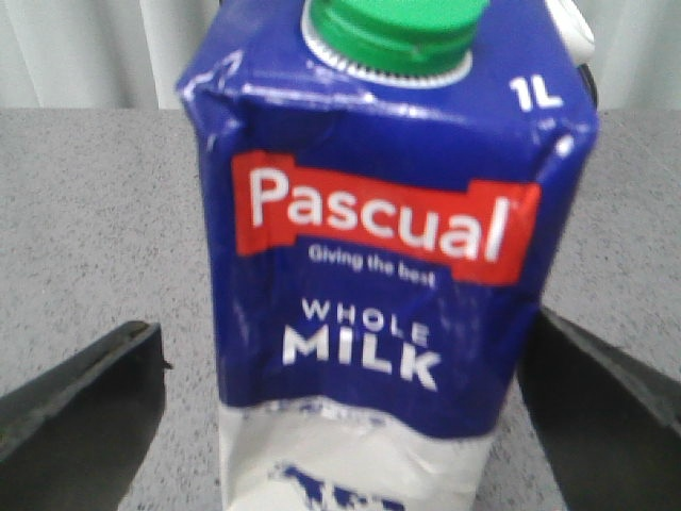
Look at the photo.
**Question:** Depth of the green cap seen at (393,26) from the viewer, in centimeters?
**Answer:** 8.4 cm

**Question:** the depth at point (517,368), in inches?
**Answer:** 4.4 in

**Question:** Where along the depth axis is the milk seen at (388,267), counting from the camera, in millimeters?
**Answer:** 103 mm

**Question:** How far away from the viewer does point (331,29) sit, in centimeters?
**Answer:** 9.0 cm

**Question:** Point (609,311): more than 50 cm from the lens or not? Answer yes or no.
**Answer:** no

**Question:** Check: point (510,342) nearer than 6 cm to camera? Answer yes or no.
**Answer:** no

